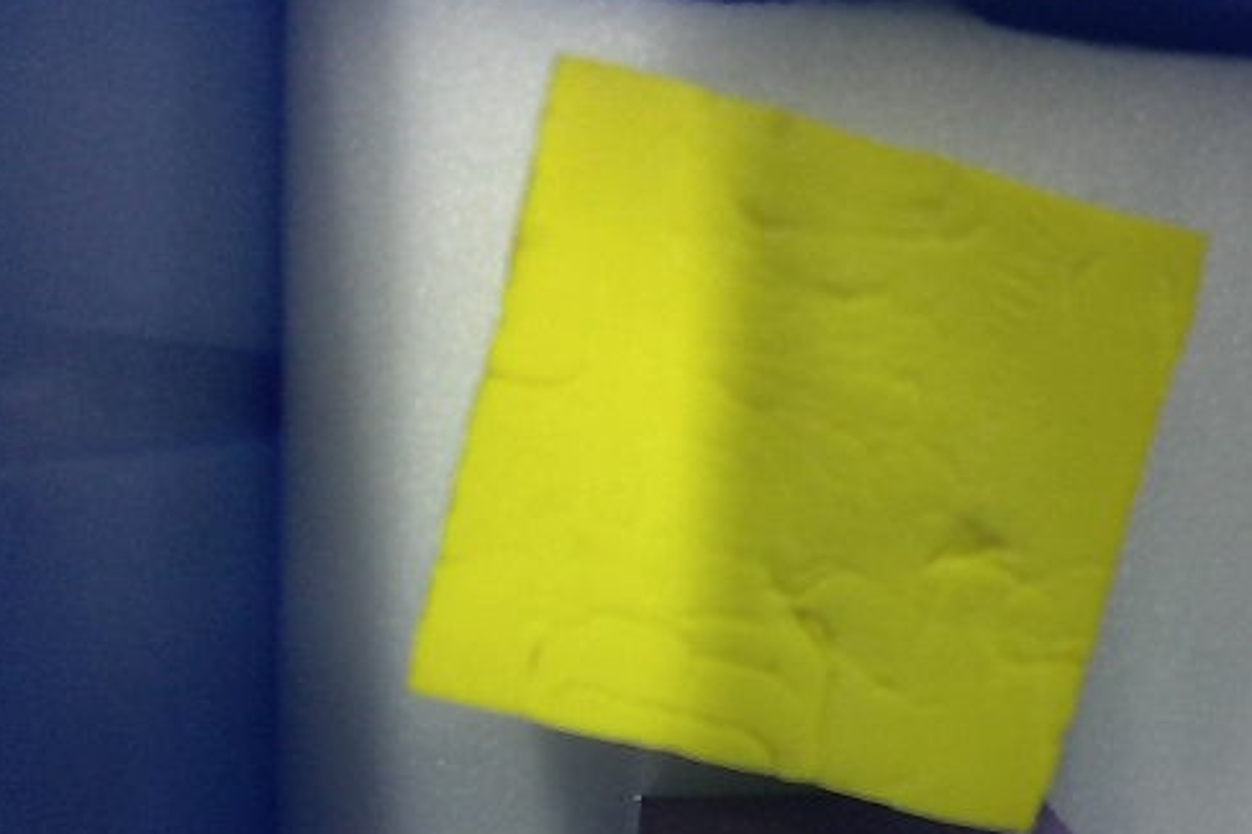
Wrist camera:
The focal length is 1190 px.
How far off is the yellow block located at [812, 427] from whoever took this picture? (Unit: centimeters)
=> approximately 10.8 cm
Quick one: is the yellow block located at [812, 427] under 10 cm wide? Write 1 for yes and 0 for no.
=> 1
